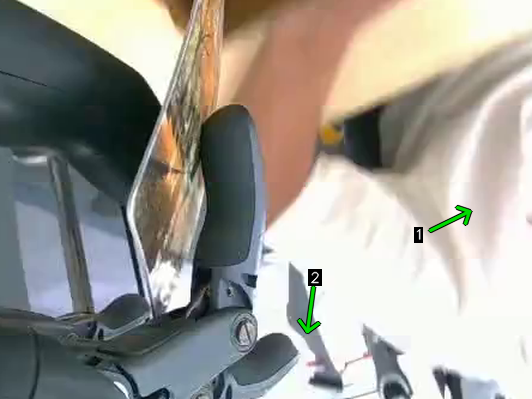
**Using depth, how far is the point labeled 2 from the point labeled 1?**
Roughly 341.2 cm

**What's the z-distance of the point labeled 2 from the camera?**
Roughly 398.3 cm

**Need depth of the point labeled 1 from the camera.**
Roughly 71.7 cm

